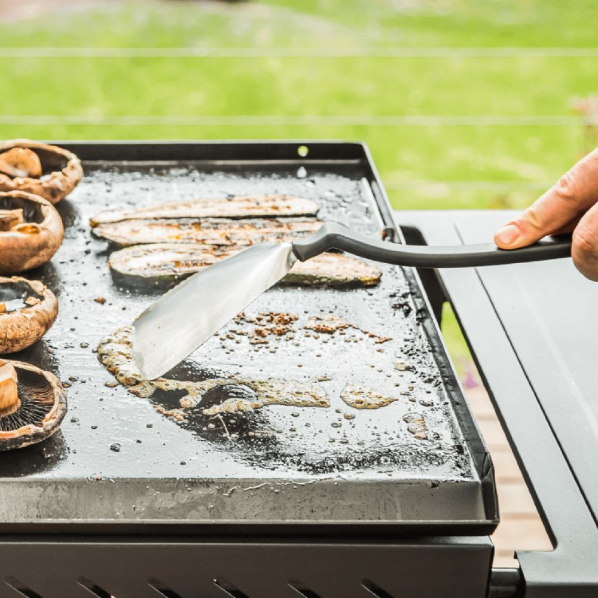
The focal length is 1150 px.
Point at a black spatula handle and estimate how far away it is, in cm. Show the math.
Pixel: (426, 253)
Edge pixels: (292, 243), (570, 255)
Size in the image = √((570 − 292)² + (255 − 243)²) = 278 px
Physical size ≈ 18.1 cm
Distance from the camera = focal length × physical size ÷ size in the image = 1150 × 18.1 ÷ 278 = 74.9 cm
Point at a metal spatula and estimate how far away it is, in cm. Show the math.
Pixel: (270, 267)
Edge pixels: (136, 321), (569, 237)
Size in the image = √((569 − 136)² + (321 − 237)²) = 441 px
Physical size ≈ 30.4 cm
Distance from the camera = focal length × physical size ÷ size in the image = 1150 × 30.4 ÷ 441 = 79.3 cm
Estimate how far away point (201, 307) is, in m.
0.800
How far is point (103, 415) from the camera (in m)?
0.773
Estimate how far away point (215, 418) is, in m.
0.775
